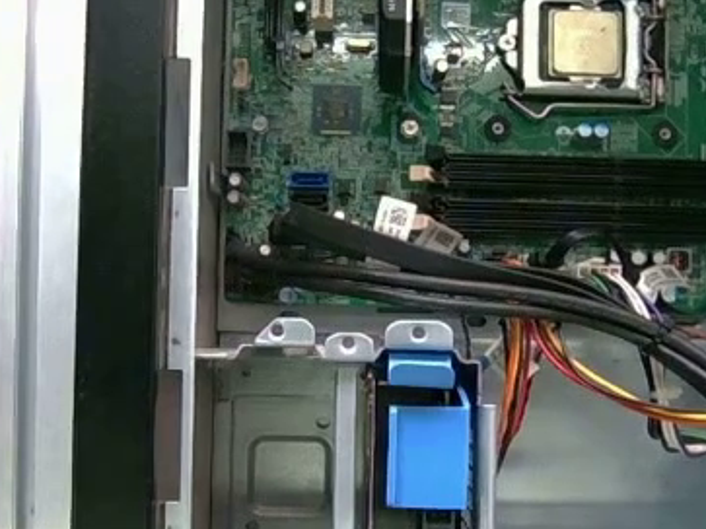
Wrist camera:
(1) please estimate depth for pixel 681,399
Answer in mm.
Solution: About 313 mm.
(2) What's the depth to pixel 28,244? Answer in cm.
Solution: Its depth is about 36.4 cm.
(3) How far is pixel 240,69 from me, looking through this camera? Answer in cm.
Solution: It's roughly 34.6 cm from the lens.
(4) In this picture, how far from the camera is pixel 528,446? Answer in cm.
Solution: Approximately 34.7 cm.
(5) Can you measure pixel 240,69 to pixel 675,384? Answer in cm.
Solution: I'd say 22.4 cm.
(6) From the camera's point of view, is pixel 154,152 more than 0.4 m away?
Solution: No
